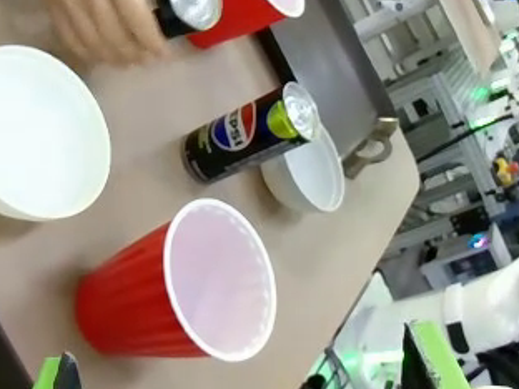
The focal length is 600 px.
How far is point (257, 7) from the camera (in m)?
0.545
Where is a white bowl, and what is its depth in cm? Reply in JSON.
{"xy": [29, 143], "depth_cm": 34.6}
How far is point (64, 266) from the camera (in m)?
0.388
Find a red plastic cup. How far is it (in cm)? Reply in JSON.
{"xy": [220, 290], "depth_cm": 38.6}
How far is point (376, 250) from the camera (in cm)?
75.2
